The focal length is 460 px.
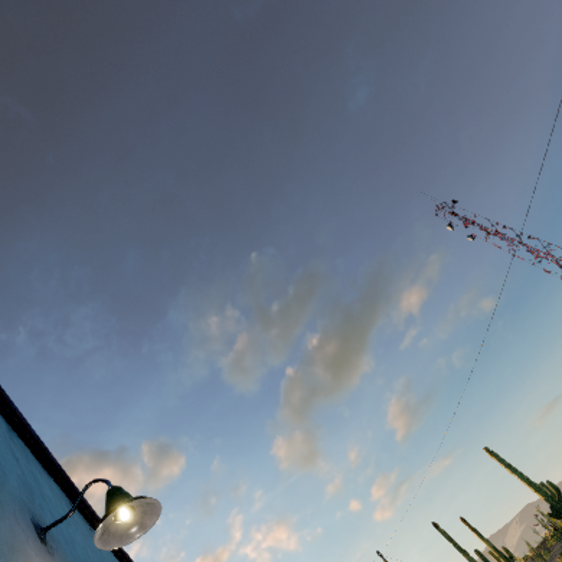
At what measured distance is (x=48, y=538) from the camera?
9.30 feet

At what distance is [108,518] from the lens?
2695mm

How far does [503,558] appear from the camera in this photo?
4543cm

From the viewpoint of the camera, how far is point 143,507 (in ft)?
9.41

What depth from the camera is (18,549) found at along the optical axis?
2.15 m

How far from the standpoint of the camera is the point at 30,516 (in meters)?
2.71

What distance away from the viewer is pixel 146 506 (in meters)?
2.87

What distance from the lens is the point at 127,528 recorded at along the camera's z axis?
2.86 m

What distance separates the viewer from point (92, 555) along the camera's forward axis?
4027 mm
